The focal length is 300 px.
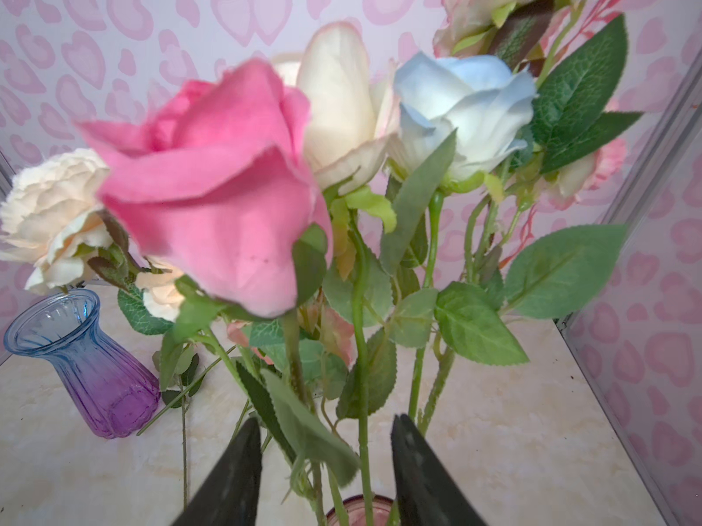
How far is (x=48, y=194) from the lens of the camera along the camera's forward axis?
109 mm

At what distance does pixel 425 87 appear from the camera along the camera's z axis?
0.121 metres

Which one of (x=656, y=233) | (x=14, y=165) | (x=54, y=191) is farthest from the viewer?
(x=14, y=165)

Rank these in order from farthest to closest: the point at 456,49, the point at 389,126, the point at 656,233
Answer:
1. the point at 656,233
2. the point at 456,49
3. the point at 389,126

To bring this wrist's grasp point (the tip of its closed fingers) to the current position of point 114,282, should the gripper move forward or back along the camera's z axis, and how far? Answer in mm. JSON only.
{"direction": "forward", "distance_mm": 41}

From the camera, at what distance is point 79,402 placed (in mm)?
381

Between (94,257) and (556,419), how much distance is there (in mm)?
621

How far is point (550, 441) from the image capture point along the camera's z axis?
1.537 ft

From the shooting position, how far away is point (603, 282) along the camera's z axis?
5.60 inches

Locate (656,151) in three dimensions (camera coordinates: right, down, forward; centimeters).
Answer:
(44.2, -15.2, 47.4)

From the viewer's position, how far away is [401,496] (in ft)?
0.277

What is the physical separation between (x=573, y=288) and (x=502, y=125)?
0.259 ft

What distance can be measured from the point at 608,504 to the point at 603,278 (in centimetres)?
45.3

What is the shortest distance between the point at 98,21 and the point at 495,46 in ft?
1.947

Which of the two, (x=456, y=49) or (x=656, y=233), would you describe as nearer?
(x=456, y=49)

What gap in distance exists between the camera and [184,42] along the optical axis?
441 millimetres

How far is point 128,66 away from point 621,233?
656 millimetres

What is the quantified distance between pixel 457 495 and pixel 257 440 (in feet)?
0.182

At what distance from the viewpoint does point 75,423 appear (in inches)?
17.82

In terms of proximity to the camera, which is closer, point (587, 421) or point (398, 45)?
point (398, 45)

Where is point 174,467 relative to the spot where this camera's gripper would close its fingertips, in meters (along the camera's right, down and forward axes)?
(-0.254, 0.235, 0.321)

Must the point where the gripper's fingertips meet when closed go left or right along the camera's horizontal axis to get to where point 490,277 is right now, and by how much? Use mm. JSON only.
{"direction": "right", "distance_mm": 86}

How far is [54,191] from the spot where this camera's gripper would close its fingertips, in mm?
138

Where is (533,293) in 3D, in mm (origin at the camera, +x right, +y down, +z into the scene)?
(90, 15, 155)

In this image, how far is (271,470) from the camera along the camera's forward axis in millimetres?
419

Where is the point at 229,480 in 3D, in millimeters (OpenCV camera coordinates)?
(-28, 47, 65)

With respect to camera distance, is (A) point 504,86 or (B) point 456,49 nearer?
(A) point 504,86
